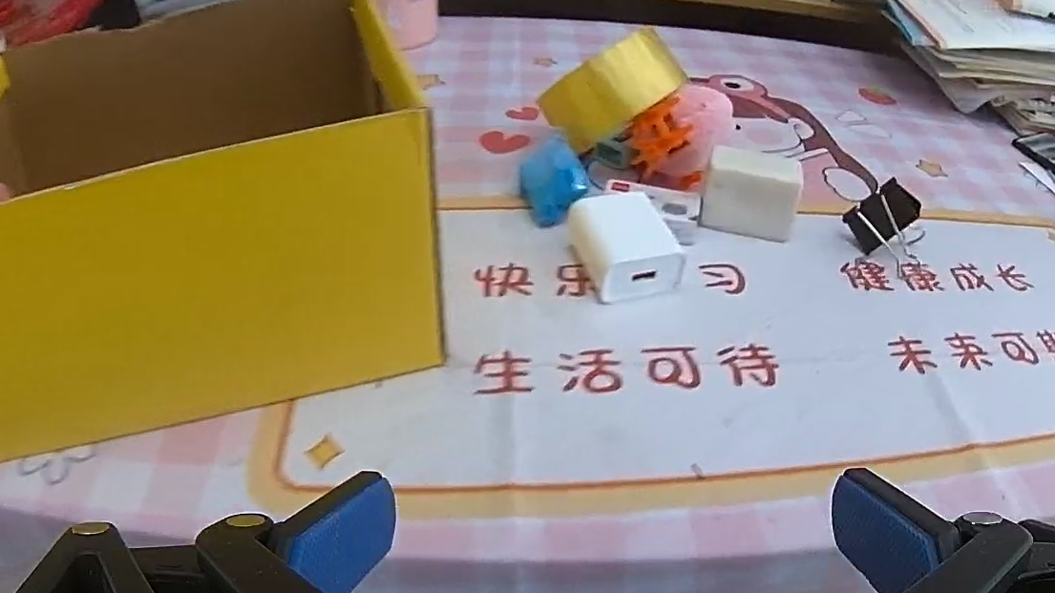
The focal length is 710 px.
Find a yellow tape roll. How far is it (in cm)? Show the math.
Position in the image: (610, 87)
Edge pixels: (555, 128), (669, 50)
Size in the image = sqrt((669 - 555)^2 + (128 - 50)^2) = 138 px
Real size ≈ 8.3 cm
Depth = focal length * real size / size in the image = 710 * 8.3 / 138 = 42.7 cm
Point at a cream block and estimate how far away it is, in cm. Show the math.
Position in the image: (750, 194)
Edge pixels: (703, 183), (800, 202)
Size in the image = sqrt((800 - 703)^2 + (202 - 183)^2) = 99 px
Real size ≈ 5.5 cm
Depth = focal length * real size / size in the image = 710 * 5.5 / 99 = 39.4 cm
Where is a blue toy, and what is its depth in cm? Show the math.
Position in the image: (553, 189)
Edge pixels: (521, 198), (582, 164)
Size in the image = sqrt((582 - 521)^2 + (198 - 164)^2) = 70 px
Real size ≈ 3.9 cm
Depth = focal length * real size / size in the image = 710 * 3.9 / 70 = 39.6 cm
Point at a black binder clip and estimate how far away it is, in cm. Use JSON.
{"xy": [879, 216], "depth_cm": 38.6}
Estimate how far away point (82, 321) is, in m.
0.20
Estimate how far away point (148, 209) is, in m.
0.19
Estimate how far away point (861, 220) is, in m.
0.39
